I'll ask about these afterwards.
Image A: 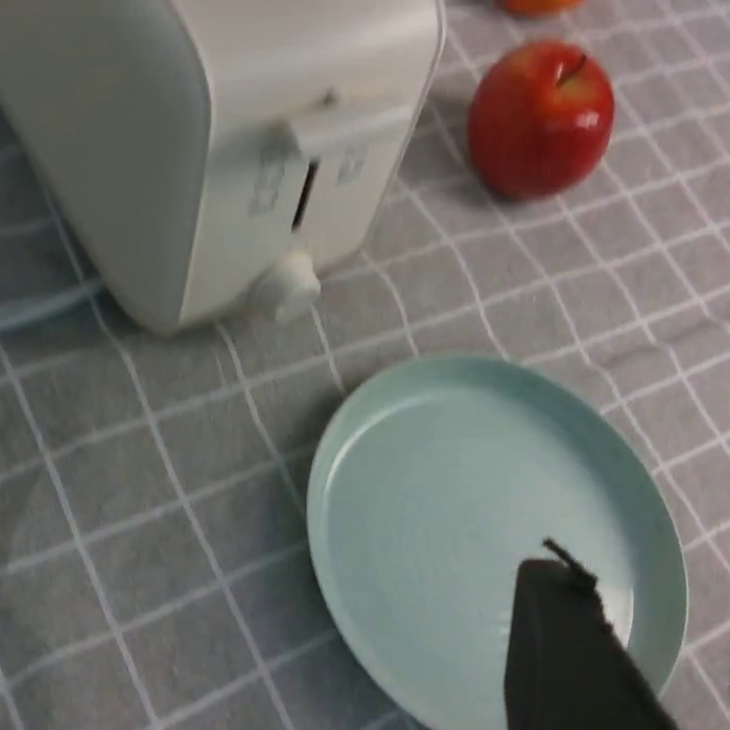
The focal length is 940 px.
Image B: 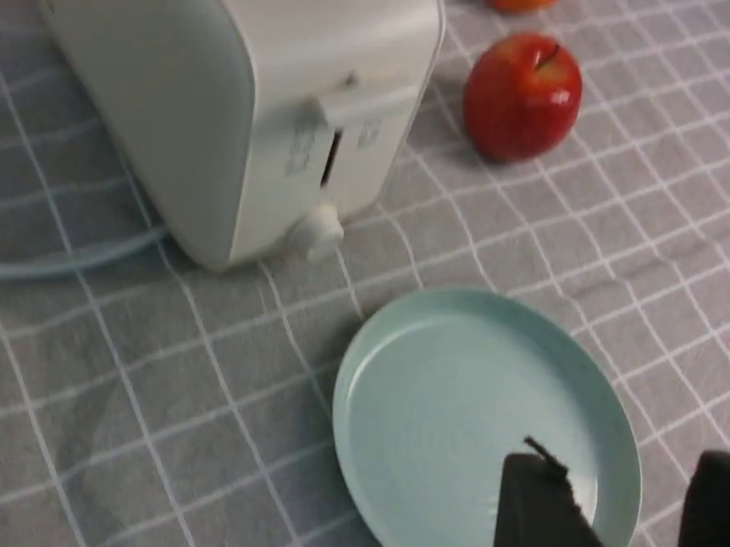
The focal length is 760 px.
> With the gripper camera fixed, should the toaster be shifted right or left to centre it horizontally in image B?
Right.
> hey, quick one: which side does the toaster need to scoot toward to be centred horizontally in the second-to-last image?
Right.
